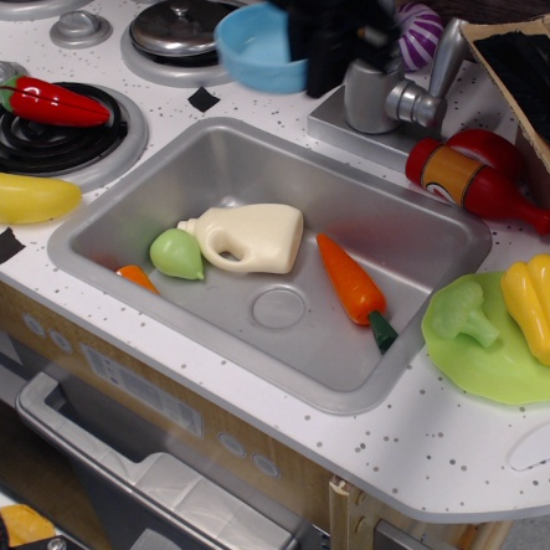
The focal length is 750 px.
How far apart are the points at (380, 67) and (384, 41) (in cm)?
1.5
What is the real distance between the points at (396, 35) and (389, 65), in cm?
2.1
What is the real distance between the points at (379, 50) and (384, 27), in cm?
1.5
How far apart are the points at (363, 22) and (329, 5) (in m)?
0.022
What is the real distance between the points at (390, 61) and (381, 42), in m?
0.013
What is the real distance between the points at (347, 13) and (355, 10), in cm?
0.6
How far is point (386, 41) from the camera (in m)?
0.403
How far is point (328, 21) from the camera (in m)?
0.426
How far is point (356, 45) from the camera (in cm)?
41.6
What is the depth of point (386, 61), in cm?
41.1
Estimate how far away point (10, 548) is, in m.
0.261
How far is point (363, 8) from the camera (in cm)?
40.8
